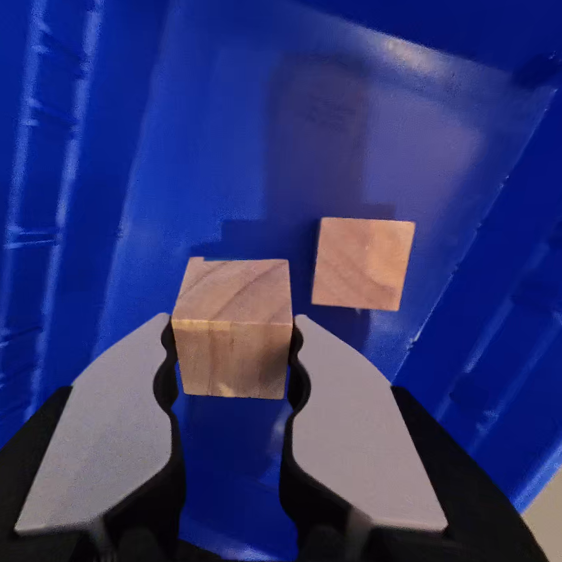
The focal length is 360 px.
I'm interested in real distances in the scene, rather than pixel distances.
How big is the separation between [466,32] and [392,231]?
8.5 centimetres

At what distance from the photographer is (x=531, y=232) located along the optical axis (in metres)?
0.166

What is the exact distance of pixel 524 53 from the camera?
18.0 cm

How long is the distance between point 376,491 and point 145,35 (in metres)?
0.210

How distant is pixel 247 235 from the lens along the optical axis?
0.690ft

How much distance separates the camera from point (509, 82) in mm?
195

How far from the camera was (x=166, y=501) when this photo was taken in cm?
6.4

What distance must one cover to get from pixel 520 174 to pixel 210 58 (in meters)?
0.158

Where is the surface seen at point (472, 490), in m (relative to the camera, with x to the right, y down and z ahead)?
(0.035, 0.040, 0.067)

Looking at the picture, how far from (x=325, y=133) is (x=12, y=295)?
168 mm

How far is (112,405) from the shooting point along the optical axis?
0.079m

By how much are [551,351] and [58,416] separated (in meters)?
0.152

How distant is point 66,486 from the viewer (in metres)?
0.058

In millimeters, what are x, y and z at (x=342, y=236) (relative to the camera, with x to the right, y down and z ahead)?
(25, -17, 168)

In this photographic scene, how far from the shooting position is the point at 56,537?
0.050 meters

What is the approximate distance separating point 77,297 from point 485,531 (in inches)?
7.87

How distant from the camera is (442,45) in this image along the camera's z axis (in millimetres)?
190

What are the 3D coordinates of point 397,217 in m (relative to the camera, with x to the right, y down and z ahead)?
(0.058, -0.029, 0.205)
